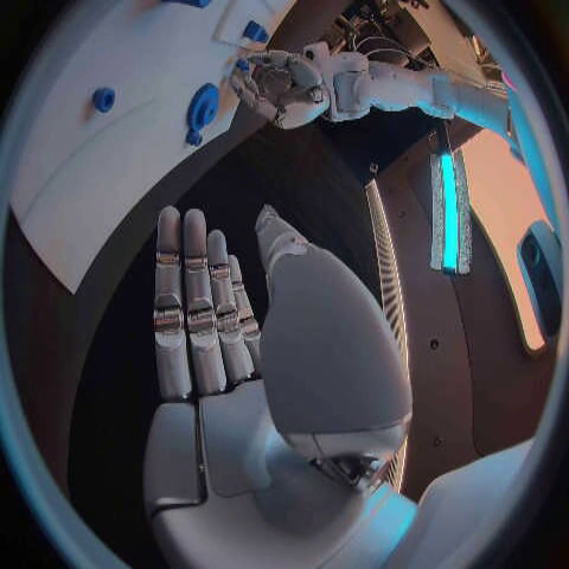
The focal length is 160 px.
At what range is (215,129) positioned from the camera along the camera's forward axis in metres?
0.249

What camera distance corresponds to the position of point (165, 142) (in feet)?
0.467

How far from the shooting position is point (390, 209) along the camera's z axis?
1.953 m

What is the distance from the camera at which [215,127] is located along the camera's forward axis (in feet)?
0.792

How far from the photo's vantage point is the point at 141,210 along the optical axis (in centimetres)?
18.2

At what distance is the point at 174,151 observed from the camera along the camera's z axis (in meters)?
0.173

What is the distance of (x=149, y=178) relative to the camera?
152 millimetres
